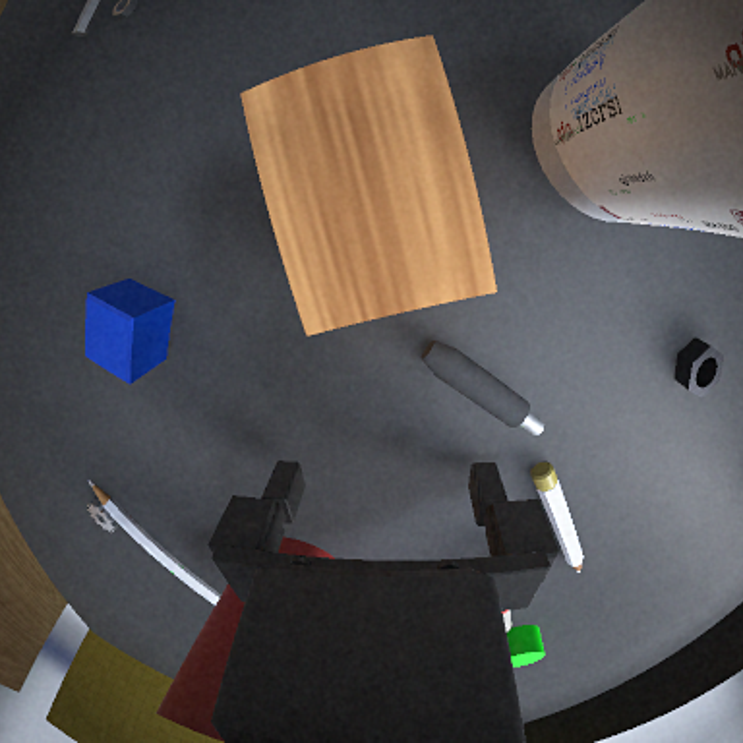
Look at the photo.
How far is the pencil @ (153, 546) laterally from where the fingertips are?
left 150 millimeters
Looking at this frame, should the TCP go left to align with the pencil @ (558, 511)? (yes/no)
no
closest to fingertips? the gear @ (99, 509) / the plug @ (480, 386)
the plug
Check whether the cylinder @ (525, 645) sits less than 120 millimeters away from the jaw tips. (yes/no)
no
